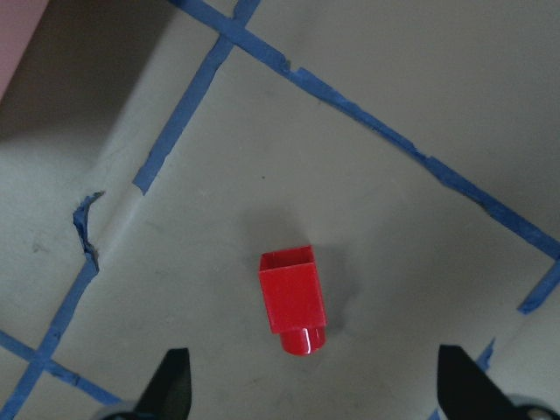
I need to line up with the block seen at <292, 298>. How far sideways in centimetres?
=> Left: 0.6 cm
How much more forward travel do the fingers need to be level with the block seen at <292, 298> in centimetres?
=> 5.8 cm
Homework: in the wrist camera image, how far above or below the gripper axis is the block seen at <292, 298> in centimetres?
=> Up: 0.4 cm
